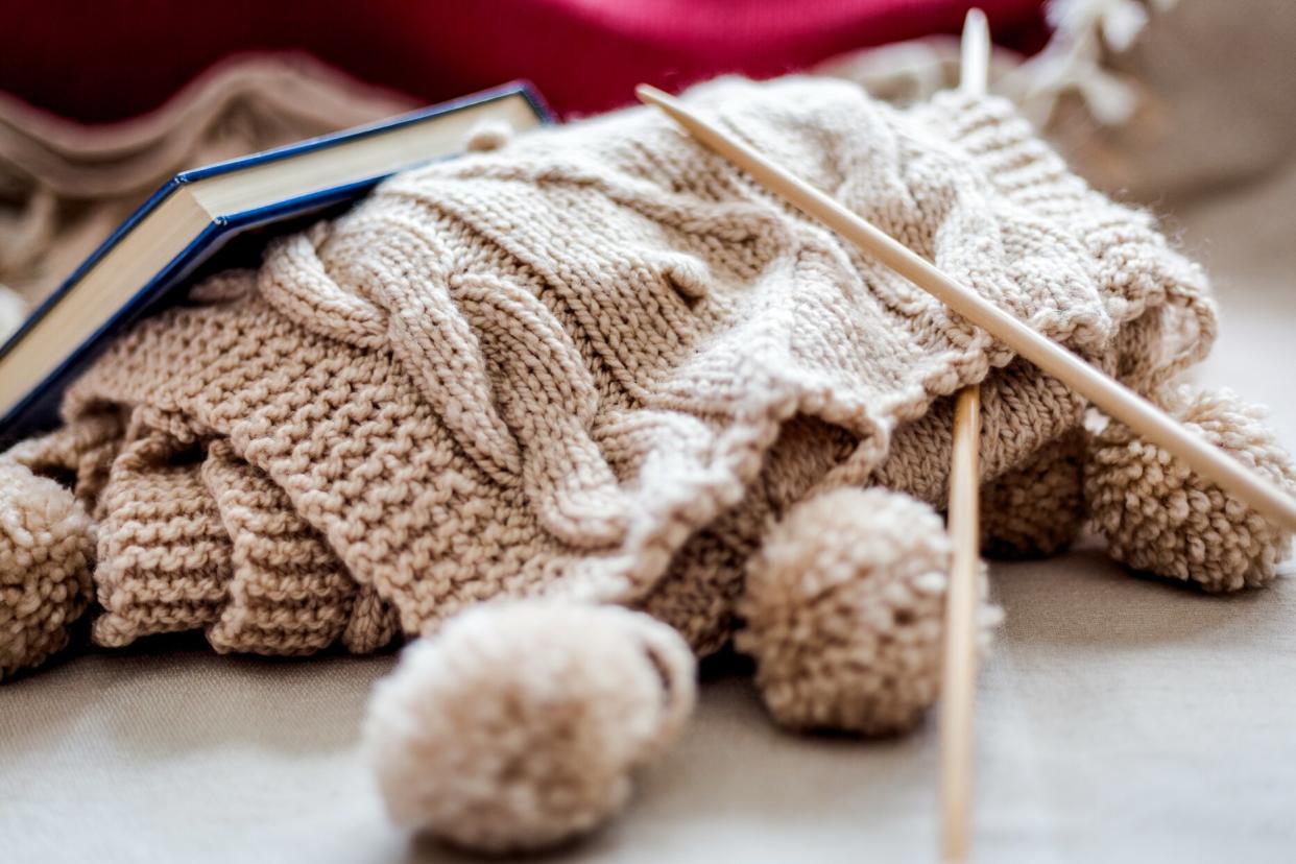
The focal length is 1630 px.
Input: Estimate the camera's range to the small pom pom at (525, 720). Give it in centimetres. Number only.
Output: 30.3
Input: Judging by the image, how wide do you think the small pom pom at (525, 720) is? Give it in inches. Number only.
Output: 2.5
